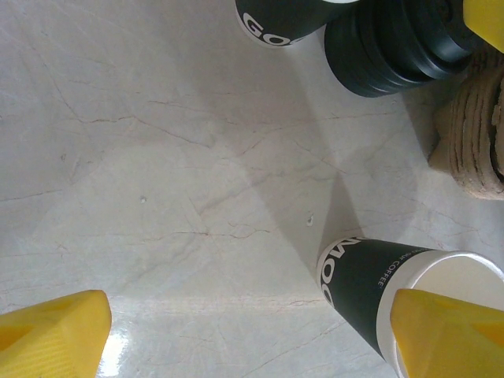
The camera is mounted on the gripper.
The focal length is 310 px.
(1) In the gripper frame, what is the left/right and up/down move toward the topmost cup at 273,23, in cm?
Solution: It's 1.7 cm to the right and 8.2 cm up in the gripper's frame.
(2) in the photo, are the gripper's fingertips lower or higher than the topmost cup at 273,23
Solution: In the photo, the gripper's fingertips appear lower than the topmost cup at 273,23.
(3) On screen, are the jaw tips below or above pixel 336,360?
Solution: In the image, the jaw tips are above pixel 336,360.
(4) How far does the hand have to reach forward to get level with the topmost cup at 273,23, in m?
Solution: That'd be 0.161 m.
